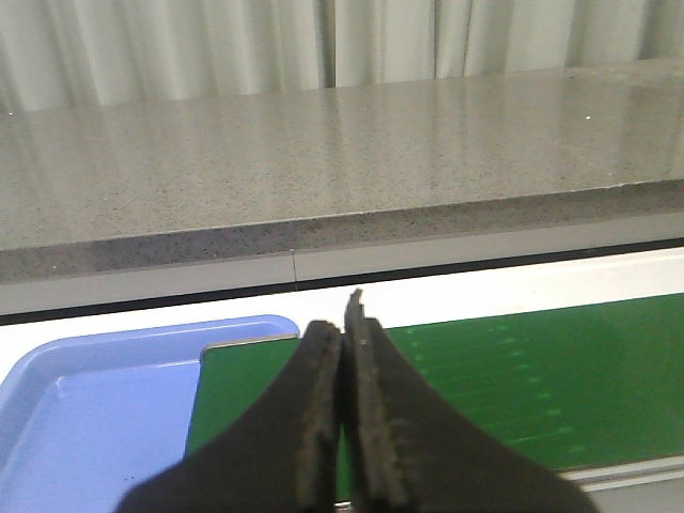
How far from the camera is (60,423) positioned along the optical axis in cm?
45.9

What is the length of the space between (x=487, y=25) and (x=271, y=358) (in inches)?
37.46

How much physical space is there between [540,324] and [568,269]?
216 millimetres

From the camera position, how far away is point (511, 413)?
353 mm

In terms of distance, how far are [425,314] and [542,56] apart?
33.38 inches

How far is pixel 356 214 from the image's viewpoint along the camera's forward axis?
0.576 metres

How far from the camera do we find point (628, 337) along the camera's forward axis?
0.405 meters

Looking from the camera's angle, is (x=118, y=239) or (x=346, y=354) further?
(x=118, y=239)

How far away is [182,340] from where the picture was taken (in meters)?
0.512

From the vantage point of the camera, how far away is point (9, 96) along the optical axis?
3.564 ft

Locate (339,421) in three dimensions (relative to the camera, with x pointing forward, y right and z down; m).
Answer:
(0.105, -0.001, 0.038)

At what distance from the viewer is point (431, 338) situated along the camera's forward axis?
0.425 meters

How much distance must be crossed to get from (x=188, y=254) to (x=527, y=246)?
15.43 inches

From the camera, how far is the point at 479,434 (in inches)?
2.82

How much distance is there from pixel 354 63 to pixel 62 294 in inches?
30.03

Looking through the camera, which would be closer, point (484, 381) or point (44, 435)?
point (484, 381)

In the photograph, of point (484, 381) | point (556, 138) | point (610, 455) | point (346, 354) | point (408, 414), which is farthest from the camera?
point (556, 138)

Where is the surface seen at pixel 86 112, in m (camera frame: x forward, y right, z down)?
(1.074, -0.522, -0.244)

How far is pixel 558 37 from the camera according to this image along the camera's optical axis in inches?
44.96

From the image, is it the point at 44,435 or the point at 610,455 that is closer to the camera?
the point at 610,455

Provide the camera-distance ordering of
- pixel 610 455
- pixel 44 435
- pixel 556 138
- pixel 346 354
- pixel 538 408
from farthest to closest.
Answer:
pixel 556 138 > pixel 44 435 > pixel 538 408 > pixel 610 455 > pixel 346 354

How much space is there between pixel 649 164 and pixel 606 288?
0.165m

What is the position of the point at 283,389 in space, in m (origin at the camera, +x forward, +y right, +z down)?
(0.086, -0.010, 0.026)
